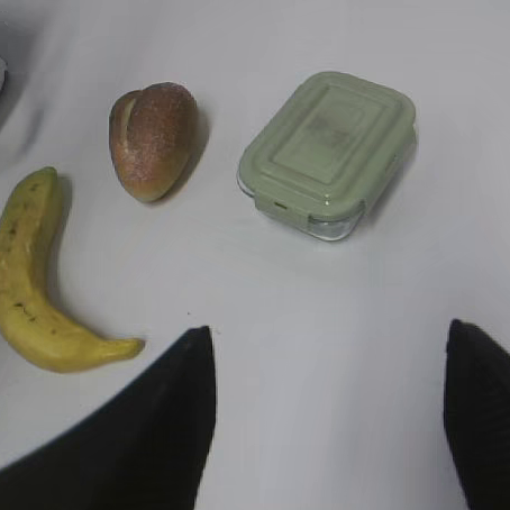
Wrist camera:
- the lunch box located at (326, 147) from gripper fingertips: 30.7 cm
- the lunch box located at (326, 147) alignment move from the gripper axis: right 0.4 cm and down 2.8 cm
